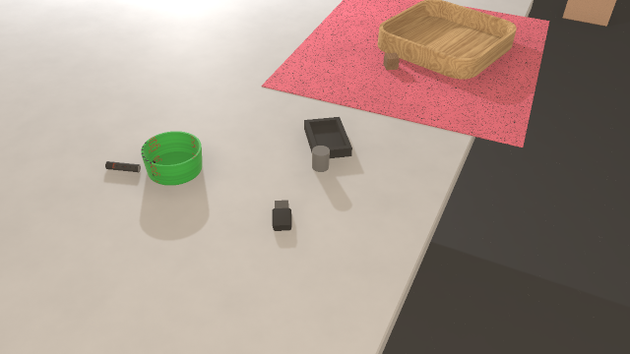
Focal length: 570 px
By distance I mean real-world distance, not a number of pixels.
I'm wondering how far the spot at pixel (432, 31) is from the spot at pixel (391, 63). 17.3 cm.
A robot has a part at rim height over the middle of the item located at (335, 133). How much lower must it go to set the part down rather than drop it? 0.8 cm.
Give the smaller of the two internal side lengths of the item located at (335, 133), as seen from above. 4.0 cm.
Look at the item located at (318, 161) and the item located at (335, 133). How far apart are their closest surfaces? 0.4 cm.
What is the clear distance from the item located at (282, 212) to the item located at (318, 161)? 7.5 cm.
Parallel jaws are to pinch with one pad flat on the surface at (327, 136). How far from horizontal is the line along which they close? 90 deg.
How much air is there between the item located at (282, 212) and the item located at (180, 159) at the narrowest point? 11.6 cm.
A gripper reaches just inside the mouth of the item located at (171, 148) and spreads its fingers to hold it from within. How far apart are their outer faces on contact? 7.1 cm.
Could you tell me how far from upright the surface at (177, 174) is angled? 4 deg.
